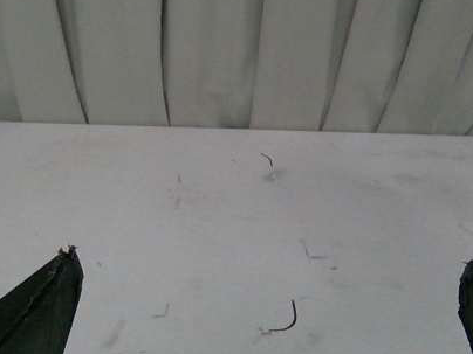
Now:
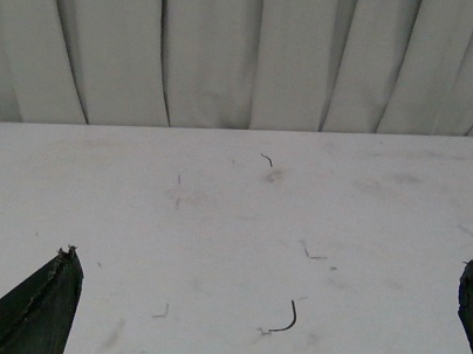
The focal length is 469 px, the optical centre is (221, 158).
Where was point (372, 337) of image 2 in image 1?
[373, 336]
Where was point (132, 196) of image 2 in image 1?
[132, 196]
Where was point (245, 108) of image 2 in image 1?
[245, 107]
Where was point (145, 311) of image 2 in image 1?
[145, 311]
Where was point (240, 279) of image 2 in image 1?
[240, 279]
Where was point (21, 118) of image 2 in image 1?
[21, 117]
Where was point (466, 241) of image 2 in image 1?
[467, 240]
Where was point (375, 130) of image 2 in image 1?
[375, 129]
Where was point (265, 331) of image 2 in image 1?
[265, 331]
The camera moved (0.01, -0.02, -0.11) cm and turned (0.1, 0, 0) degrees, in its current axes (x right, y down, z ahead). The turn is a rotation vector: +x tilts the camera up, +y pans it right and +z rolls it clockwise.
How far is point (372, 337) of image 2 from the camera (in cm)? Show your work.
In image 1: (373, 336)
Lens distortion: small
With the camera's turn undone = (373, 336) rotated by (-0.1, 0, 0) degrees = (373, 337)
Shift in x = 373 - 372 = 1 px, too small to triangulate
Depth ≈ 39.3 cm
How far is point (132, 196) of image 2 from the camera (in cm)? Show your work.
In image 1: (132, 196)
Lens distortion: small
With the camera's turn undone = (132, 196) rotated by (-0.1, 0, 0) degrees = (132, 197)
Shift in y = 197 - 196 = 1 px, too small to triangulate
Depth ≈ 55.3 cm
